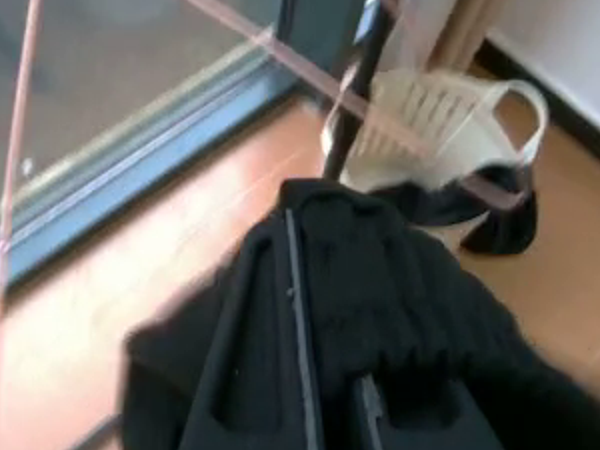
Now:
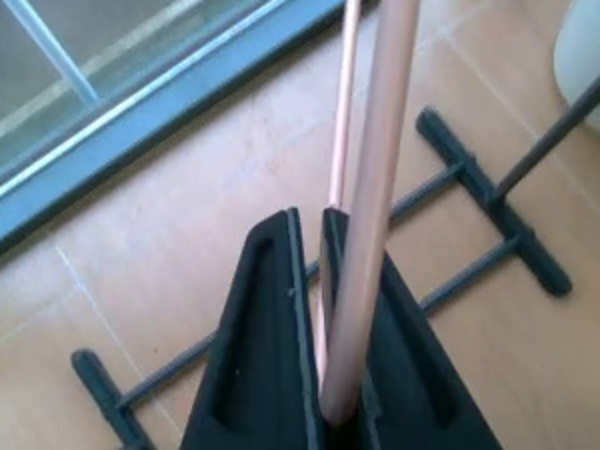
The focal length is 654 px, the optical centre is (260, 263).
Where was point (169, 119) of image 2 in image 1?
[1, 284]
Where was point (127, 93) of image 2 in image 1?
out of view
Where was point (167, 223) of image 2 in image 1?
[0, 375]
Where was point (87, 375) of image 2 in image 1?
out of view
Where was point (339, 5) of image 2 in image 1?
[145, 186]
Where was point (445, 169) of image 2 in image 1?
hidden
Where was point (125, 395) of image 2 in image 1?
out of view
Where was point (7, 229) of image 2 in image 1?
out of view
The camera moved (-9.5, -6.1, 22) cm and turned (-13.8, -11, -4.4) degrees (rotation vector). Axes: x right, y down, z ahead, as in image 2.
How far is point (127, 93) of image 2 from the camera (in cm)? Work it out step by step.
Same point in image 1: out of view, so can't triangulate
Depth by eye ≈ 116.0 cm
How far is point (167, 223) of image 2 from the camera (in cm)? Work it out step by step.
Same point in image 1: (0, 375)
Lens distortion: small
With the camera's turn undone = (0, 375) rotated by (13.8, 11, 4.4) degrees = (137, 200)
Shift in x = 137 - 167 = -30 px
Pixels from centre = 137 - 260 = -123 px
Depth = (focal length × move right - pixels from centre × move ahead) / shift = (654 × (-9.5) - (-123) × 22) / (-30) = (-6213 - (-2706)) / (-30) = -3507 / (-30) = 116.9 cm
